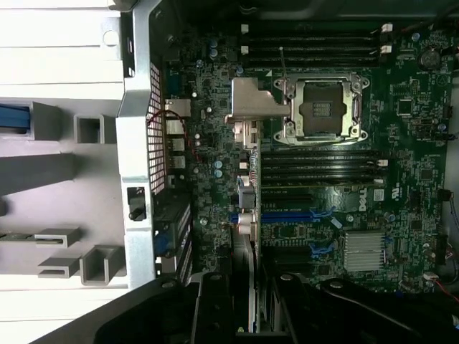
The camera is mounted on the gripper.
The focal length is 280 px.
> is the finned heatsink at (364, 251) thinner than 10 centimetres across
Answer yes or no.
yes
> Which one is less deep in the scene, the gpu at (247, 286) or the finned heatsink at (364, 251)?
I'd say the gpu.
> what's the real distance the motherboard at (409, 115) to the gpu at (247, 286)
Roughly 28 centimetres.
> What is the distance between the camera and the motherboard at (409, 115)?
Somewhere near 30 centimetres.
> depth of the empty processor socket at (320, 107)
The camera is 30 centimetres from the empty processor socket at (320, 107).
